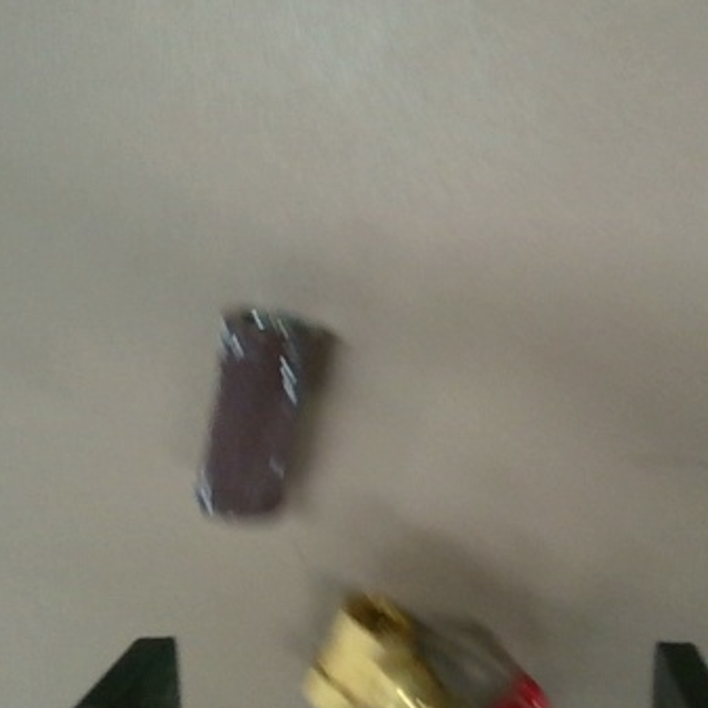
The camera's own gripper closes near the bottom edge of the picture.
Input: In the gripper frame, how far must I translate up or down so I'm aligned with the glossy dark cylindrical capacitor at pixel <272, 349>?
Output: up by 0.064 meters
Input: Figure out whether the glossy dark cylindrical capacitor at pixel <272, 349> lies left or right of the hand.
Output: left
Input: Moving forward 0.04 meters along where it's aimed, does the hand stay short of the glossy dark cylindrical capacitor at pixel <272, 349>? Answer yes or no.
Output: yes
